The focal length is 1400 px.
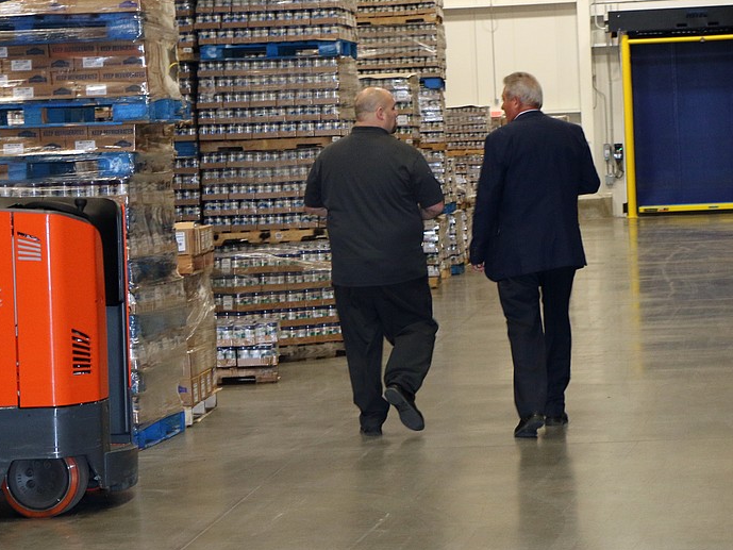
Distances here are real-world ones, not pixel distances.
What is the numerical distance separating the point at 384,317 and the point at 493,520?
1967 millimetres

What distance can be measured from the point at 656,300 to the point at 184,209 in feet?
15.4

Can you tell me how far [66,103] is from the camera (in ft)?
23.4

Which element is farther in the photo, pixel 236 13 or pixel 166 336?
pixel 236 13

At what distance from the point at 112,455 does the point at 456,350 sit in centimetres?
501

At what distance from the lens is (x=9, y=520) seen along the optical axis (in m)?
5.76

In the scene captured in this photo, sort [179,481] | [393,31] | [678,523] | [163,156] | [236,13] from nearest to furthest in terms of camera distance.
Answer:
[678,523] < [179,481] < [163,156] < [236,13] < [393,31]

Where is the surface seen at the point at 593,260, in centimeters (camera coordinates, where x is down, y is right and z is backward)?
(-20, 302, -1851)

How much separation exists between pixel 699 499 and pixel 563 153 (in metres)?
2.03

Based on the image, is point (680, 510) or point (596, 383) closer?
point (680, 510)

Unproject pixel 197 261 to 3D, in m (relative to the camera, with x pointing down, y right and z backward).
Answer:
(-0.08, -0.97, -8.05)

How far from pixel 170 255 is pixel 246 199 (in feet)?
10.9

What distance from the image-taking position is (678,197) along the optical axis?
28256mm

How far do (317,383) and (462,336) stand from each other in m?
2.29

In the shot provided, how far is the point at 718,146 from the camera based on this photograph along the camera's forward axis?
27861 millimetres

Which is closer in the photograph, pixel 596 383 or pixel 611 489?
pixel 611 489

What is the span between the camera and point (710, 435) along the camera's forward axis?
6785 mm

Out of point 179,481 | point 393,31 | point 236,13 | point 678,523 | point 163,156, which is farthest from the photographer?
point 393,31

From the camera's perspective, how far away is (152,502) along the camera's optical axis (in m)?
5.96

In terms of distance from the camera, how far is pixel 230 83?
35.6ft

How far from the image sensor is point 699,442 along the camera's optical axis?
6645 mm

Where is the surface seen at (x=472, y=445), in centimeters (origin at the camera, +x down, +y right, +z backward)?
(83, 52, -685)

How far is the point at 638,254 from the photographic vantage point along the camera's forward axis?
18.8 metres
